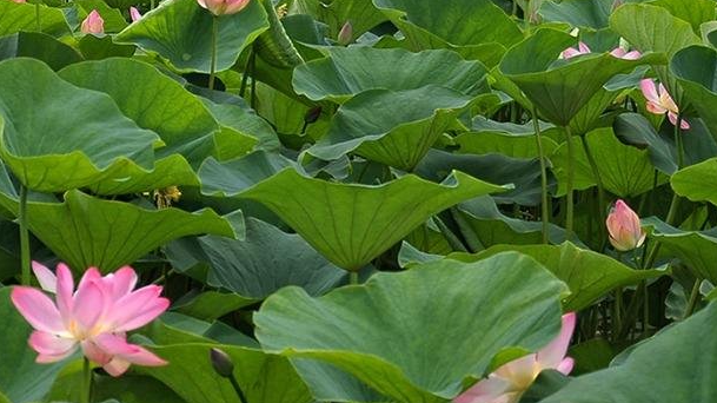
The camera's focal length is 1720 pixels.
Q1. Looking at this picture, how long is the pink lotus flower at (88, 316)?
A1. 0.22 metres end to end.

